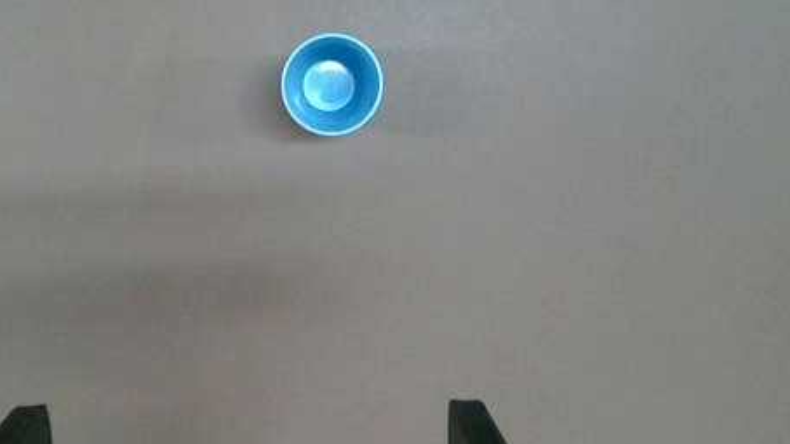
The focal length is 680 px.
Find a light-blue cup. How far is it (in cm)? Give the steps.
Location: (331, 77)
Edge pixels: (282, 84), (383, 84)
Apparent size = 383 - 282 = 101 px
Real size ≈ 8.8 cm
Depth = focal length * real size / apparent size = 680 * 8.8 / 101 = 59.2 cm
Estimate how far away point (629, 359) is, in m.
0.647
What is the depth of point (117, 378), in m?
0.669
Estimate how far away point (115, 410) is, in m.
0.673
